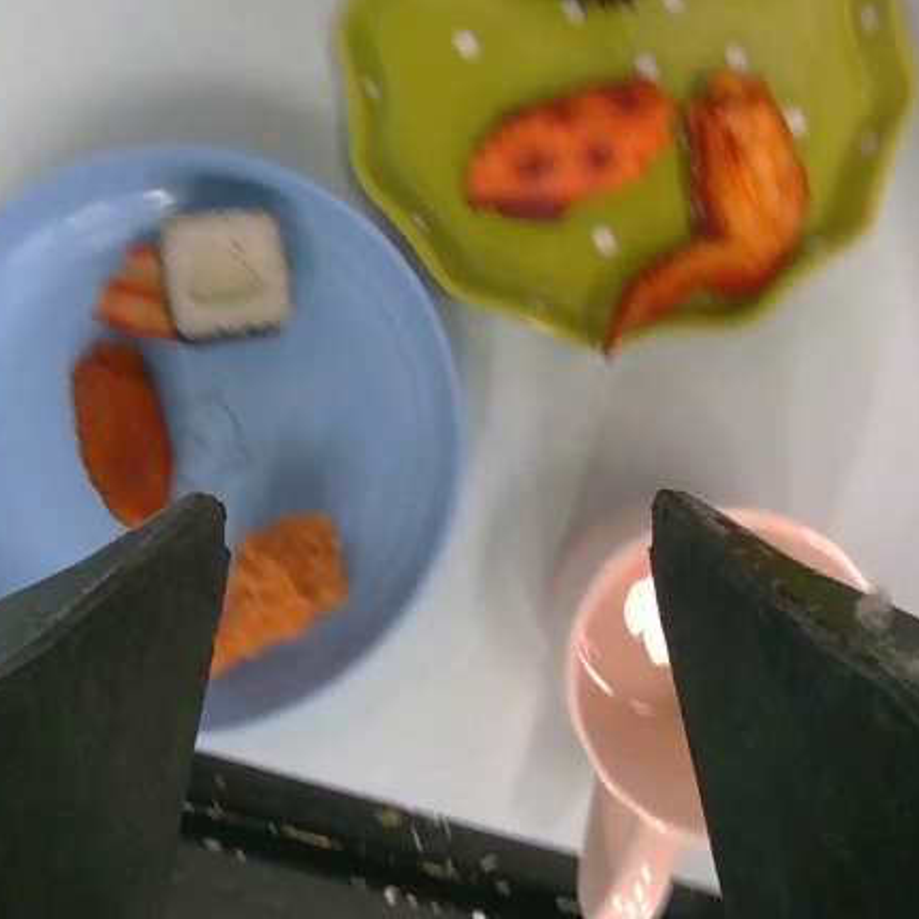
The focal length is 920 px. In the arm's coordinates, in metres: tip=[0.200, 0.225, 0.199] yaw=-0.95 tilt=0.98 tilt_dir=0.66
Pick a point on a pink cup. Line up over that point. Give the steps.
Pink cup: pixel (644, 823)
Spot straight below the gripper: (471, 502)
Error right in the image ≈ 0.050 m
Error up in the image ≈ -0.087 m
Image right, in the arm's axes = (cos(yaw), sin(yaw)) = (cos(-0.95), sin(-0.95)) = (0.582, -0.813)
Image up, in the arm's axes = (-sin(yaw), cos(yaw)) = (0.813, 0.582)
Move = error right * image right + error up * image up = 0.050 * (0.582, -0.813) + (-0.087) * (0.813, 0.582) = (-0.042, -0.091) m
Goal = tip + move = (0.200, 0.225) + (-0.042, -0.091) = (0.158, 0.134) m
Distance to move = sqrt((-0.042)^2 + (-0.091)^2) = 0.100 m
Lined up to begin with (within 0.02 m)? 0.100 >= 0.02, so no
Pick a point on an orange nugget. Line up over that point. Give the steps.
Orange nugget: pixel (575, 148)
Spot straight below the gripper: (471, 502)
Error right in the image ≈ 0.037 m
Error up in the image ≈ 0.116 m
Image right, in the arm's axes = (cos(yaw), sin(yaw)) = (cos(-0.95), sin(-0.95)) = (0.582, -0.813)
Image up, in the arm's axes = (-sin(yaw), cos(yaw)) = (0.813, 0.582)
Move = error right * image right + error up * image up = 0.037 * (0.582, -0.813) + 0.116 * (0.813, 0.582) = (0.116, 0.037) m
Goal = tip + move = (0.200, 0.225) + (0.116, 0.037) = (0.316, 0.262) m
Distance to move = sqrt(0.116^2 + 0.037^2) = 0.122 m
Lined up to begin with (within 0.02 m)? 0.122 >= 0.02, so no
